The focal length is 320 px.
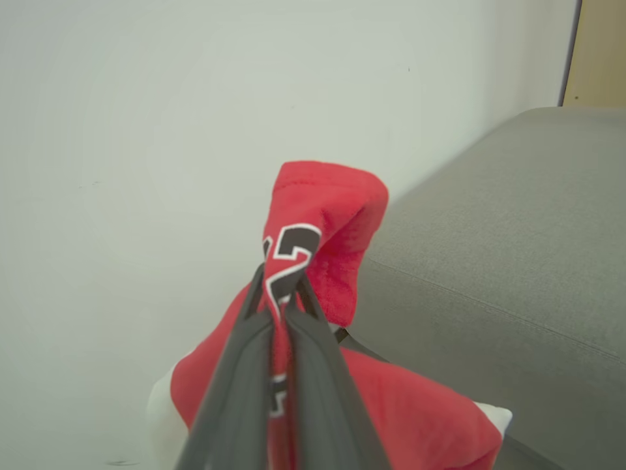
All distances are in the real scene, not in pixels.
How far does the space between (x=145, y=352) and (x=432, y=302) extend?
18.11 inches

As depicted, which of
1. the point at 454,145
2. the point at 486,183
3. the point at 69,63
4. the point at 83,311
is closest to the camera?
the point at 69,63

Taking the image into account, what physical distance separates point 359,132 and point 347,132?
37 mm

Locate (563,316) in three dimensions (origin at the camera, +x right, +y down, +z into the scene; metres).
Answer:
(0.327, 0.107, 0.443)

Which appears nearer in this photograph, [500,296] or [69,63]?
[69,63]

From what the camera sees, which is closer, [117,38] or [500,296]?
[117,38]

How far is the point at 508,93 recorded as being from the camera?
1.076m

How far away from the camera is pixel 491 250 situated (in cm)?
54.2

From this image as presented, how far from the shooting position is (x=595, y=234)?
52.1cm

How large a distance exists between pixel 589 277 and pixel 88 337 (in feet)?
2.264

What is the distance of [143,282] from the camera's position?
17.40 inches

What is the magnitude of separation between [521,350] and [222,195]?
18.84 inches

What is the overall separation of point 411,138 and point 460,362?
0.499 meters

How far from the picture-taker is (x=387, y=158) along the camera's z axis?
0.750 metres

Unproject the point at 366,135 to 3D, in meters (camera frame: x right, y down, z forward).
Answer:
(0.109, -0.207, 0.672)

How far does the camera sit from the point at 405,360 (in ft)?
2.065

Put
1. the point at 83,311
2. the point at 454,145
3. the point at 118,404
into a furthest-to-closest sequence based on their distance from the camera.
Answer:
the point at 454,145 → the point at 118,404 → the point at 83,311

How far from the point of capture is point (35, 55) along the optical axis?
11.11 inches

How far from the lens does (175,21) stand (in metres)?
0.361

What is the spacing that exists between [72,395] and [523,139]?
112.2cm

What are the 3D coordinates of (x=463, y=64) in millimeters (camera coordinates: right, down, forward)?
(379, -432, 823)

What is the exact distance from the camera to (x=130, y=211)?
0.397m

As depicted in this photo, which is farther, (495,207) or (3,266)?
(495,207)
